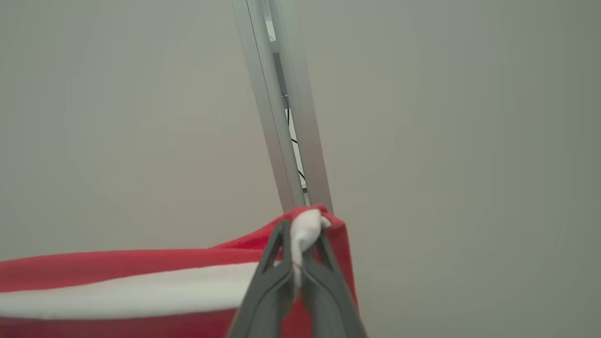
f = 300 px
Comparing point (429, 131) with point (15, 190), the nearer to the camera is point (429, 131).
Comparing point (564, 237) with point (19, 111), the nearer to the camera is point (564, 237).
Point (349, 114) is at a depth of 41.2 centimetres.
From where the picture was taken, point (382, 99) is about 40.2 centimetres away.
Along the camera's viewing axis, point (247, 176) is 43.9 centimetres out.
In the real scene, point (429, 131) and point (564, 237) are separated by 23.7 centimetres, point to point.
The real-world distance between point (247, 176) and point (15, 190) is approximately 40.8 centimetres.
